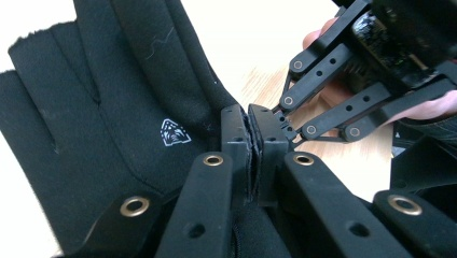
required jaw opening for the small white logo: 1.4 centimeters
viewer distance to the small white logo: 13.7 centimeters
